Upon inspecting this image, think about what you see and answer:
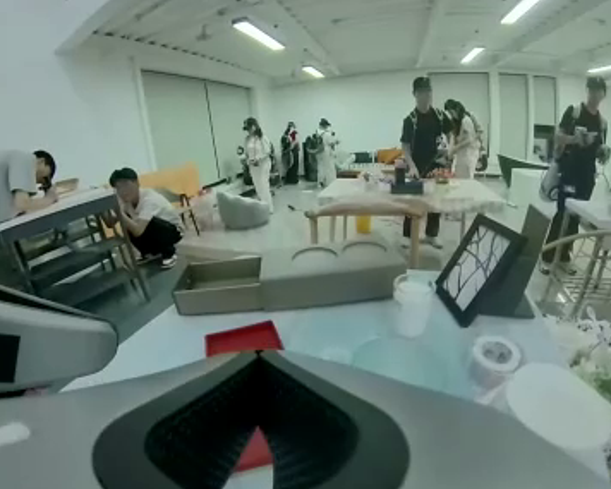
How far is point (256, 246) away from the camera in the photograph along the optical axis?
2903 millimetres

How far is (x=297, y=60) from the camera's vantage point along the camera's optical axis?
428.4 cm

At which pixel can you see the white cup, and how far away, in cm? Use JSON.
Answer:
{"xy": [412, 301], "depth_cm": 32.7}

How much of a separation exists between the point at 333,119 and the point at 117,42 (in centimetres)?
402.2

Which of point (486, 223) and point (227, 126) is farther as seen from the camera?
point (227, 126)

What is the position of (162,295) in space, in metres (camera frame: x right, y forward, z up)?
(-0.937, 1.547, -0.354)

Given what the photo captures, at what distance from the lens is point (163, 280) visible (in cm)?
173.7

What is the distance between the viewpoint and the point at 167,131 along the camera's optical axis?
3.393m

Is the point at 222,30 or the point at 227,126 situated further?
the point at 227,126

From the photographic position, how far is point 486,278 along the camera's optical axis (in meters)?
0.344

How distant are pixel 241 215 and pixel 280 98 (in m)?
3.220

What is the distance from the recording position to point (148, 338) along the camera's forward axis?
0.352 meters

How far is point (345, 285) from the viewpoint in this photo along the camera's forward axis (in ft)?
1.371

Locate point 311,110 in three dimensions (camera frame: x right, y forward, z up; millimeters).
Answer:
(178, 4994, 2750)

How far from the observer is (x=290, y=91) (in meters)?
4.951

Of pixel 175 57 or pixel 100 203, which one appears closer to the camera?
pixel 100 203

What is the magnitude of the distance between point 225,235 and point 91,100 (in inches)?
93.98

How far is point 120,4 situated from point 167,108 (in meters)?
2.068
